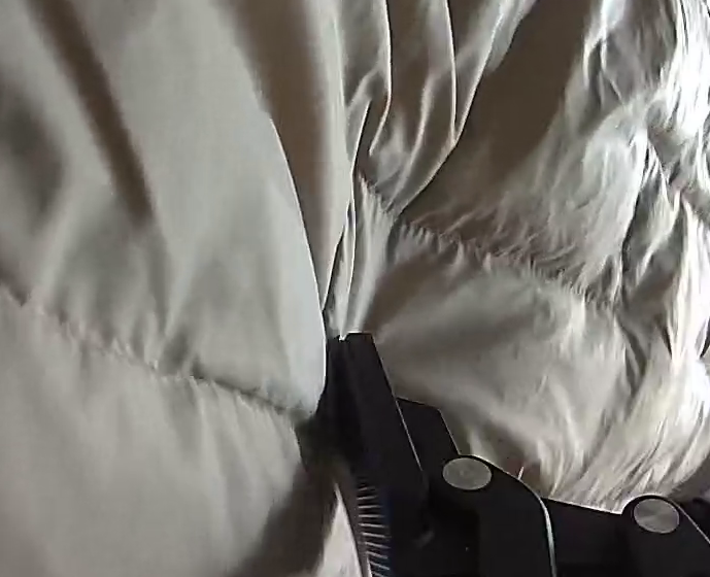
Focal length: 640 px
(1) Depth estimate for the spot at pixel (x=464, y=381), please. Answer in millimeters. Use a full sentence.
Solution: The photo places the spot at pixel (x=464, y=381) at a depth of 142 mm.
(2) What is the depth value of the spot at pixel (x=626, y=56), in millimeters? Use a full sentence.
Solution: Along the camera's viewing axis, the spot at pixel (x=626, y=56) is 163 mm out.
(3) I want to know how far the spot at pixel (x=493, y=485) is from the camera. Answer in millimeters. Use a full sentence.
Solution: The range from the camera to the spot at pixel (x=493, y=485) is 83 mm.
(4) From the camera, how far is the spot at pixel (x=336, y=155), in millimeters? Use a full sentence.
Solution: The photo places the spot at pixel (x=336, y=155) at a depth of 103 mm.
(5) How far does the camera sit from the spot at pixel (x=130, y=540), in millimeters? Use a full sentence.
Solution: The distance between the lens and the spot at pixel (x=130, y=540) is 73 mm.
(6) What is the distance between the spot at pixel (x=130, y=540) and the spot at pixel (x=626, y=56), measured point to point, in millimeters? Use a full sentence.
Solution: Between the spot at pixel (x=130, y=540) and the spot at pixel (x=626, y=56), the distance is 170 mm.
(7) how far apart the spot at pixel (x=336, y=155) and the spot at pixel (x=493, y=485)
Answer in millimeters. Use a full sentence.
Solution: The straight-line distance between the spot at pixel (x=336, y=155) and the spot at pixel (x=493, y=485) is 58 mm.
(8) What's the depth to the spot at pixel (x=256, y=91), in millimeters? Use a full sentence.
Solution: Relative to the camera, the spot at pixel (x=256, y=91) sits at a depth of 90 mm.
